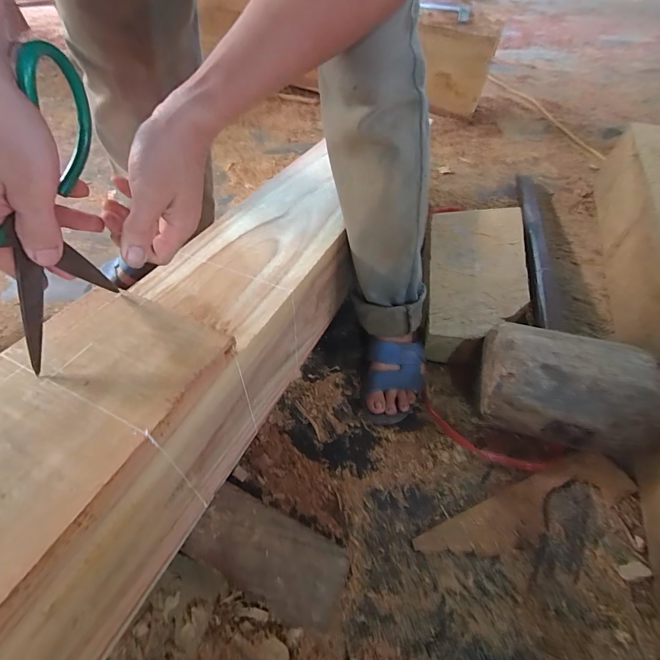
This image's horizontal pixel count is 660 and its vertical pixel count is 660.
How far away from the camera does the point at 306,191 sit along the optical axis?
2.056 ft

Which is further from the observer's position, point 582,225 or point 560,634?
point 582,225

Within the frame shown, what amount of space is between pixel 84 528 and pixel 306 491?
32.2cm

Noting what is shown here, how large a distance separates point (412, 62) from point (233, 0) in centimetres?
124.3

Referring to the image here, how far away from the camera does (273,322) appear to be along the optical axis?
1.435ft

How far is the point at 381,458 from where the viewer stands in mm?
560

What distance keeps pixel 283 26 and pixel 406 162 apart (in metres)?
0.19

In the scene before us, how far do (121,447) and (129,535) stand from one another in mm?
92

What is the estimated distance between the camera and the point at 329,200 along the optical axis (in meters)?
0.60

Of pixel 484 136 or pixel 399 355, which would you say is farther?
pixel 484 136

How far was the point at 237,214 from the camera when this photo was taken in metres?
0.57

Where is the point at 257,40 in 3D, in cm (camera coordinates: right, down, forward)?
(-5.8, -23.0, 28.8)

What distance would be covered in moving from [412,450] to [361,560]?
0.17 m

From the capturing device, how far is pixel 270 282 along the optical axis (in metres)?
0.47

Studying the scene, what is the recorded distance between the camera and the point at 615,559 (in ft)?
1.53

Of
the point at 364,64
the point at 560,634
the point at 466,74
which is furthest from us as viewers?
the point at 466,74

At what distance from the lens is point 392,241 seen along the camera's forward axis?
51.2cm

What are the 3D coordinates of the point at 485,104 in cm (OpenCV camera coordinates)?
(58.3, -84.8, 136.0)

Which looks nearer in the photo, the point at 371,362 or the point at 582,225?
the point at 371,362

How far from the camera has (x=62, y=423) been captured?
29.8 centimetres

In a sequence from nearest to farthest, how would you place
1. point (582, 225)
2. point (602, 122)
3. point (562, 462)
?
1. point (562, 462)
2. point (582, 225)
3. point (602, 122)

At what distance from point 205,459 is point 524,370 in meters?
0.41

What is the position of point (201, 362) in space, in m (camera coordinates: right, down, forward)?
(-0.122, 0.030, 0.343)
